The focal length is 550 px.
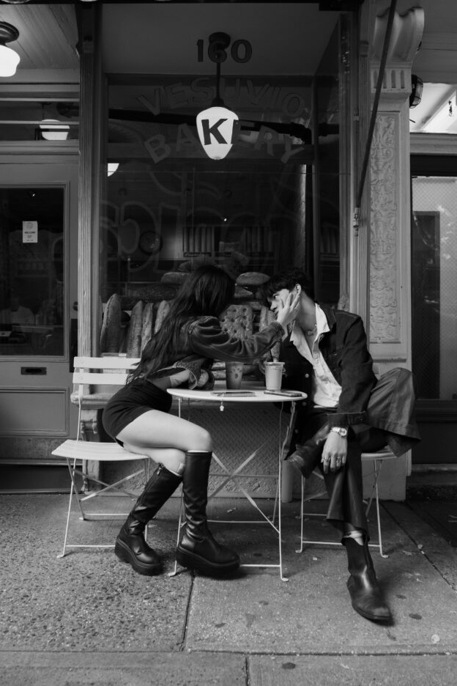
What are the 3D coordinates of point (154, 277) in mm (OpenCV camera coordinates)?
(-670, -596, 5058)

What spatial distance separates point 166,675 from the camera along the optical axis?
210 centimetres

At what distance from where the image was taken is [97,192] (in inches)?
177

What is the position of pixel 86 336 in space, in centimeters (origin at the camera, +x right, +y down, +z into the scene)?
(-113, -6, 443)

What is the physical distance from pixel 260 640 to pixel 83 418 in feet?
7.75

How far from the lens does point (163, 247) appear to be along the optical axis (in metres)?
5.12

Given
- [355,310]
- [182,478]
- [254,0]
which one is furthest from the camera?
[355,310]

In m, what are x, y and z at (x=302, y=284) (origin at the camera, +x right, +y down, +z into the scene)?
(0.42, -0.33, 3.14)

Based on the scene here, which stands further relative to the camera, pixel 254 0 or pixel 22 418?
pixel 22 418

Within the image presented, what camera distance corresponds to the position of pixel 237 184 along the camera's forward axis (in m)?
5.11

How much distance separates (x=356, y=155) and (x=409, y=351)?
5.24ft

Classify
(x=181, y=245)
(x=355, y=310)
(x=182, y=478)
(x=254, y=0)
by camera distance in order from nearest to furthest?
(x=182, y=478) → (x=254, y=0) → (x=355, y=310) → (x=181, y=245)

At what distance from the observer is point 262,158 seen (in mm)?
5086

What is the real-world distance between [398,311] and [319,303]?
1.42 metres

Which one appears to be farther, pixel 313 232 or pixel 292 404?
pixel 313 232

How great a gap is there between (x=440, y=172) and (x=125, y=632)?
4471 mm

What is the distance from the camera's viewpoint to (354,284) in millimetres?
4352

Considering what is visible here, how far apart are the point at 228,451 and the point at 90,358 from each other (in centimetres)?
131

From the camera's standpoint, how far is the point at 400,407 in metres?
2.93

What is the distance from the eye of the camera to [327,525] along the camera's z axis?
374 cm

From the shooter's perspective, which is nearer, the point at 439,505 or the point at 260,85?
the point at 439,505

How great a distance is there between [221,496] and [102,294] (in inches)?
75.0

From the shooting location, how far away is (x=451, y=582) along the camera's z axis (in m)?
2.95
